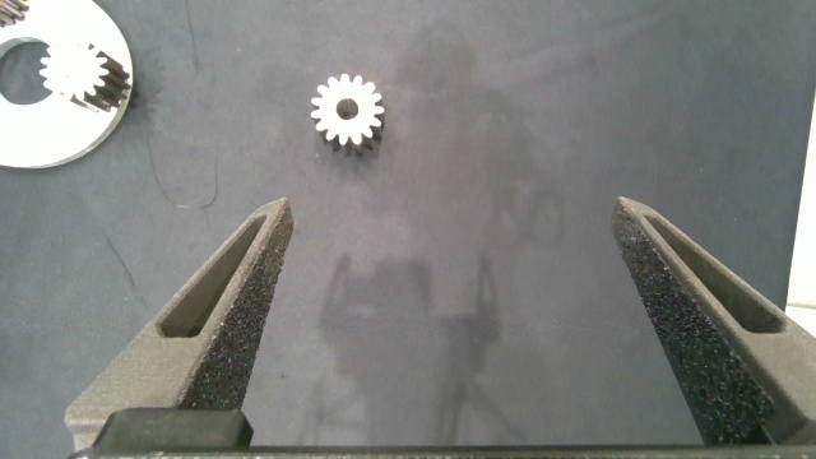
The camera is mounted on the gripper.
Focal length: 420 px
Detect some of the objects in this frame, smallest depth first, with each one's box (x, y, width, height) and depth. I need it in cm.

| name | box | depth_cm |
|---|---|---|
| small white gear | [41, 45, 89, 67] | 27.2 |
| small white gear | [311, 74, 73, 73] | 30.0 |

